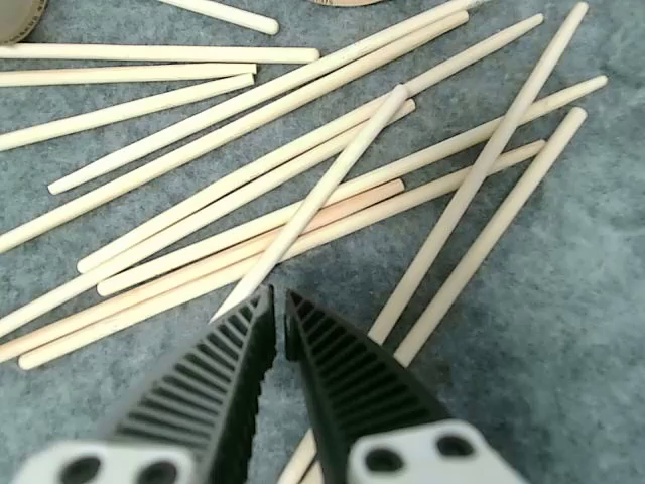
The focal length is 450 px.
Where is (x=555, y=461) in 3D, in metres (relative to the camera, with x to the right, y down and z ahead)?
(0.064, 0.059, 0.125)

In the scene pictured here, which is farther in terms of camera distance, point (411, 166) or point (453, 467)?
point (411, 166)

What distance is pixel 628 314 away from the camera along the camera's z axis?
5.14 inches

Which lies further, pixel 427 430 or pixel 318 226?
pixel 318 226

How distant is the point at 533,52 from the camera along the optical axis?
14.8cm

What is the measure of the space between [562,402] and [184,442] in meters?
0.10

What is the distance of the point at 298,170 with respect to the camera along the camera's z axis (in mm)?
146

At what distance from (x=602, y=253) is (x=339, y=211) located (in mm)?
78

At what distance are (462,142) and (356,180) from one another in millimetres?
35

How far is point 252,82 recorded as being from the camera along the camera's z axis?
15.4 centimetres

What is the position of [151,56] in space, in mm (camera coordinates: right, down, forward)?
(-59, -66, 159)

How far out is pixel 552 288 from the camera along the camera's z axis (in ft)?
0.44

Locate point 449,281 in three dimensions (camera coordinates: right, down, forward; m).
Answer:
(0.037, 0.010, 0.132)

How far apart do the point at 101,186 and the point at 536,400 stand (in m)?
0.15

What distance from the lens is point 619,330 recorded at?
5.12 inches

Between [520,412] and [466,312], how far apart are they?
0.03m

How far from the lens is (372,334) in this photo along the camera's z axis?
13.3 centimetres

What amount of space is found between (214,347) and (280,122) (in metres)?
0.08

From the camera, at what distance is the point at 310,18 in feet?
0.53

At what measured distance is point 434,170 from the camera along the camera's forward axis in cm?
14.4

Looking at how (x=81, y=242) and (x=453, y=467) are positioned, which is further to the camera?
(x=81, y=242)
